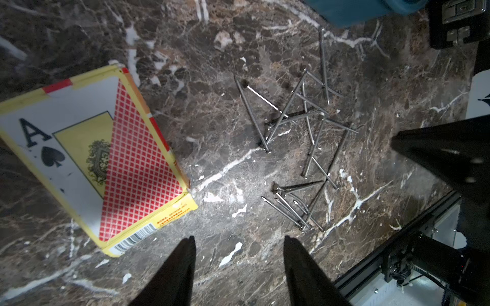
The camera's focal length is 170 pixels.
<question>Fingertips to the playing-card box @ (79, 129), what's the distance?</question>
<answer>0.111 m.</answer>
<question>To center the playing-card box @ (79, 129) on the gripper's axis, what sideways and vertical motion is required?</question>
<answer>Left by 0.093 m and up by 0.053 m.</answer>
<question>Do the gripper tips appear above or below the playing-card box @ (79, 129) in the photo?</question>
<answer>Below.</answer>
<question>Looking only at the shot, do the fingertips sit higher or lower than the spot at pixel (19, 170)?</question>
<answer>Lower.</answer>
